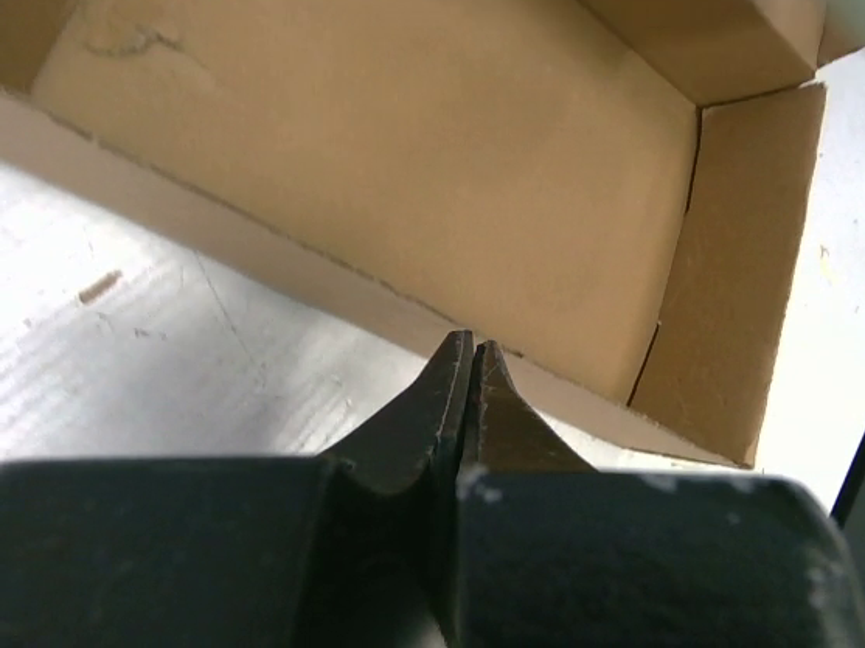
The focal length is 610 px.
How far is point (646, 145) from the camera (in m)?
0.295
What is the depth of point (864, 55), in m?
0.419
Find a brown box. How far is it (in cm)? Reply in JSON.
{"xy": [522, 123], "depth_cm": 25.7}
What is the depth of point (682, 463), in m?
0.285
